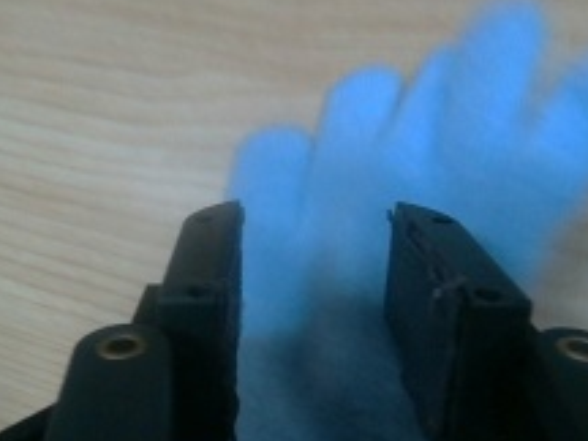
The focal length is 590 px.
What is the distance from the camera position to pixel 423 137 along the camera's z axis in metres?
0.13

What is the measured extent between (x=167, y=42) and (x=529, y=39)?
0.343 feet

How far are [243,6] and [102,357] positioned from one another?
0.14m

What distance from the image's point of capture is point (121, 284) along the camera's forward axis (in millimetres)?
143

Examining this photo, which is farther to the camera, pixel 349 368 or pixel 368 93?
pixel 368 93

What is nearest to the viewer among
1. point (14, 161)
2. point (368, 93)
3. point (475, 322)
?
point (475, 322)

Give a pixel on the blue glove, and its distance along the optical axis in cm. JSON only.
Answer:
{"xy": [442, 134], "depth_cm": 12.9}

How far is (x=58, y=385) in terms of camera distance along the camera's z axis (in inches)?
5.19

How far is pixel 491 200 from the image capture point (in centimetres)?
11.5

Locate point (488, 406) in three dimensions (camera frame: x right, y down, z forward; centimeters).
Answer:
(2.5, 2.4, 7.6)

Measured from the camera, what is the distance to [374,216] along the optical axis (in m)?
0.12

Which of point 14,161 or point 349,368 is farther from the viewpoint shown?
point 14,161

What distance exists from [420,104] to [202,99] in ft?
0.21

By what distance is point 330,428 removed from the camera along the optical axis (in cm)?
9.6

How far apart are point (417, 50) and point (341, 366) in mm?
99

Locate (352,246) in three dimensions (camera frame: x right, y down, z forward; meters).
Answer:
(0.011, 0.005, 0.118)

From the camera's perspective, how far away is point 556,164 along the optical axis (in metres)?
0.12

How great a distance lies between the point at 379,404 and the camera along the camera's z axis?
97 millimetres
